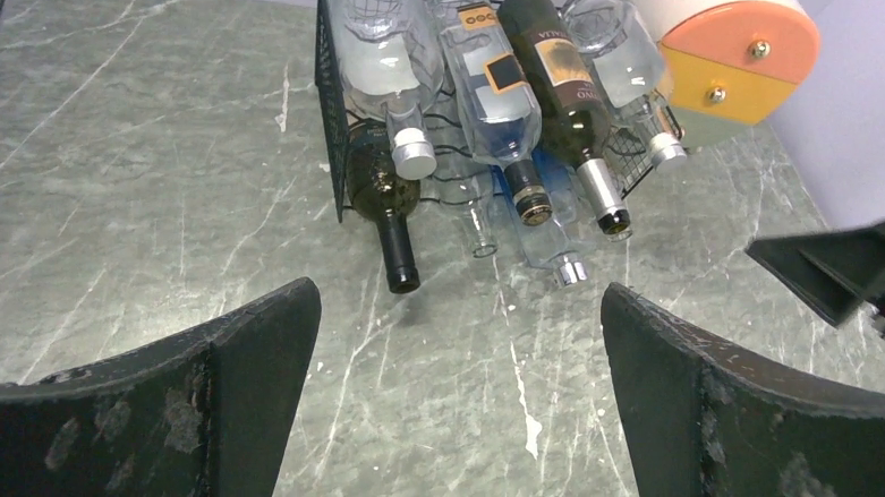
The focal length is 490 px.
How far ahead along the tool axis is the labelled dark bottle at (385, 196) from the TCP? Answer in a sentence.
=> Depth-wise, along the approach, the labelled dark bottle at (385, 196) lies in front of the fingers by 24.4 cm.
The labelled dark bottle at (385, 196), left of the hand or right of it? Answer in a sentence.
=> To center on the labelled dark bottle at (385, 196), the arm must translate left.
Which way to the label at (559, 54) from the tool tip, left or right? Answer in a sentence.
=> From the hand's current position, the label at (559, 54) is to the right.
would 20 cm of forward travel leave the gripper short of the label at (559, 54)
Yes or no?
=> yes
